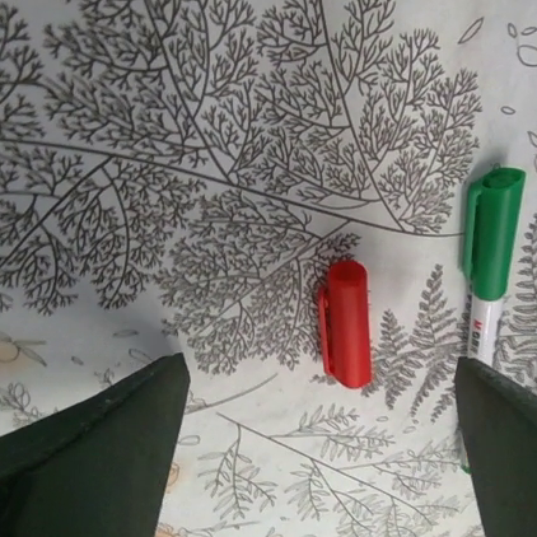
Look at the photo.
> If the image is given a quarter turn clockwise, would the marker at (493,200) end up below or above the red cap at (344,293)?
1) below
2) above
1
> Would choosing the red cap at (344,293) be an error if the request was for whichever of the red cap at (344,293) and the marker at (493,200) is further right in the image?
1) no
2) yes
2
